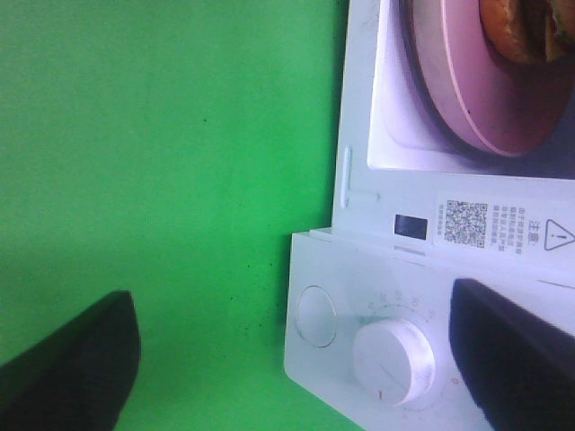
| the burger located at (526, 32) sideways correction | right: 167 millimetres |
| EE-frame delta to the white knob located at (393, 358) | right: 49 millimetres, down: 69 millimetres, forward: 64 millimetres |
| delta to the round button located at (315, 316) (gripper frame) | right: 19 millimetres, down: 91 millimetres, forward: 127 millimetres |
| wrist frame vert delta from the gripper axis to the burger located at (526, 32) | up: 68 millimetres |
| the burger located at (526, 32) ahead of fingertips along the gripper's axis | 225 millimetres |
